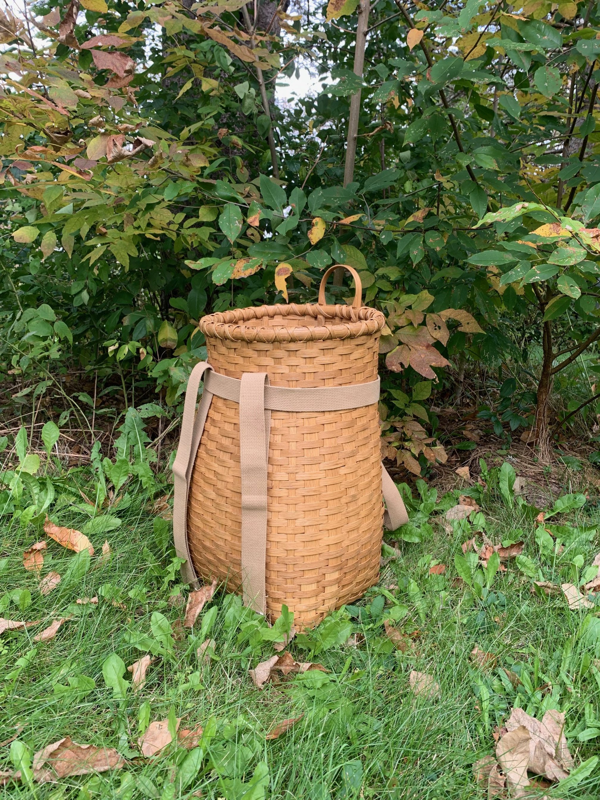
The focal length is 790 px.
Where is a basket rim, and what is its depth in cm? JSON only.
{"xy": [293, 330], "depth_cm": 108.1}
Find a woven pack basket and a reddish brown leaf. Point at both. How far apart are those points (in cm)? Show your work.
Woven pack basket: at (285, 457), depth ≈ 111.8 cm
Reddish brown leaf: at (68, 537), depth ≈ 128.0 cm
Offset across the image ≈ 38.4 cm
Depth offset = 128.0 − 111.8 = 16.2 cm
Straight-line distance = √(offset across the image² + depth offset²) = √(38.4² + 16.2²) = 41.7 cm
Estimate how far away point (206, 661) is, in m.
1.061
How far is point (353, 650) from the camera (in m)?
1.106
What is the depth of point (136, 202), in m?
1.287
